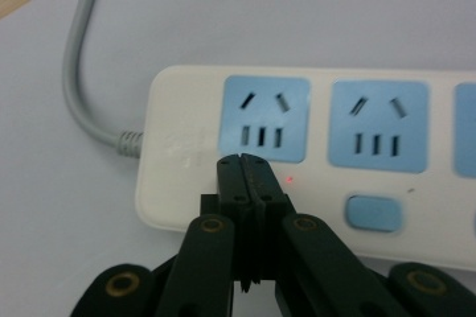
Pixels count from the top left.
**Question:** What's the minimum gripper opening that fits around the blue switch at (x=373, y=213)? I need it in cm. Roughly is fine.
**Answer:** I'd put it at 1 centimeter.

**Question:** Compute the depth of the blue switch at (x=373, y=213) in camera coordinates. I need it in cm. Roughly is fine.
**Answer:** Roughly 10 centimeters from the viewpoint.

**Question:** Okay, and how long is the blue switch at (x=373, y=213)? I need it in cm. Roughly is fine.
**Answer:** It comes to about 2 centimeters.

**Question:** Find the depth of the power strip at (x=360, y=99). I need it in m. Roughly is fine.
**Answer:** 0.11 meters from the camera.

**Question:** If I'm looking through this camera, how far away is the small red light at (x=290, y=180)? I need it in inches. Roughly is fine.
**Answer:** 4 inches or so.

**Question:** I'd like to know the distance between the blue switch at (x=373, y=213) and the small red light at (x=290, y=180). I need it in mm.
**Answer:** Best guess: 31 millimeters.

